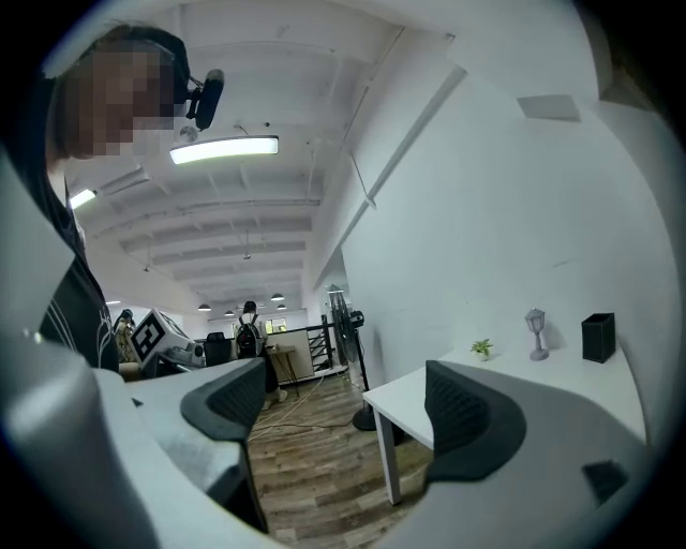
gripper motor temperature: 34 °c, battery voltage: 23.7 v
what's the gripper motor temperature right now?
the gripper motor is at 34 °c.
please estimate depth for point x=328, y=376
About 9.7 ft
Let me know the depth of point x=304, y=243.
About 16.1 ft
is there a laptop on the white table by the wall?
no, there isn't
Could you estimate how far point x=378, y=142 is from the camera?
About 3.6 ft
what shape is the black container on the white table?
it's a boxy, rectangular shape.
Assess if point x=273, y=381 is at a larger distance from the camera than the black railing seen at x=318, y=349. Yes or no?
No
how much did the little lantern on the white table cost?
i can't tell its price from a photo.
